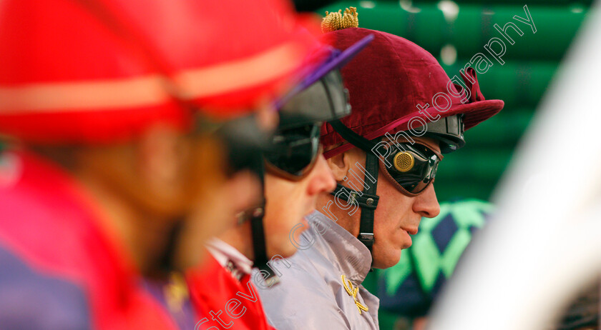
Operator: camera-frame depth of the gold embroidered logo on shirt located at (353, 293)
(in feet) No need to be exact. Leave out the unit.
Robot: 4
